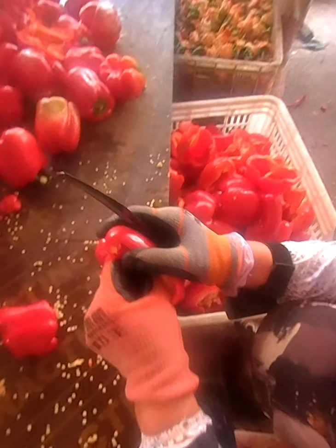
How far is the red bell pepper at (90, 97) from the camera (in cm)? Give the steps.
Edge pixels: (72, 67), (105, 119)
True size ≈ 11.9 cm
Apparent size = √((105 - 72)² + (119 - 67)²) = 62 px
Focal length ≈ 280 px
Depth = focal length · true size / apparent size = 280 · 11.9 / 62 = 53.7 cm
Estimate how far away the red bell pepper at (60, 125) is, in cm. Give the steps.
Edge pixels: (56, 96), (56, 154)
True size ≈ 10.6 cm
Apparent size = 154 - 96 = 58 px
Depth = focal length · true size / apparent size = 280 · 10.6 / 58 = 51.2 cm
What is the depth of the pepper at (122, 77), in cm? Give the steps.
Edge pixels: (108, 54), (138, 97)
True size ≈ 10.5 cm
Apparent size = √((138 - 108)² + (97 - 54)²) = 52 px
Depth = focal length · true size / apparent size = 280 · 10.5 / 52 = 56.5 cm
